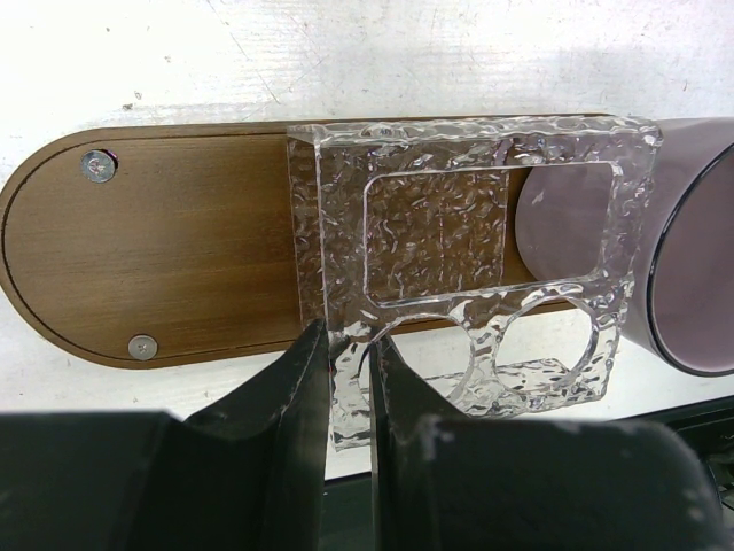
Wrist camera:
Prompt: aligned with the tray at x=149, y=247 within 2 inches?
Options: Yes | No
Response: No

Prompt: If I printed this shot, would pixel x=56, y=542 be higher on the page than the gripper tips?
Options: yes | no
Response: no

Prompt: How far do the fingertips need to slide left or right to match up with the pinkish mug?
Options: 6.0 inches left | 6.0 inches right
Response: 6.0 inches right

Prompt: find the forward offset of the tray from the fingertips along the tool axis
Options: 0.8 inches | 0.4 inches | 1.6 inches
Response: 1.6 inches

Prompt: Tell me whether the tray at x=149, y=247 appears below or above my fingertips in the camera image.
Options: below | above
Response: above

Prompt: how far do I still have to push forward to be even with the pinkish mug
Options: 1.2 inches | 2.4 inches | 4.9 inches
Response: 2.4 inches

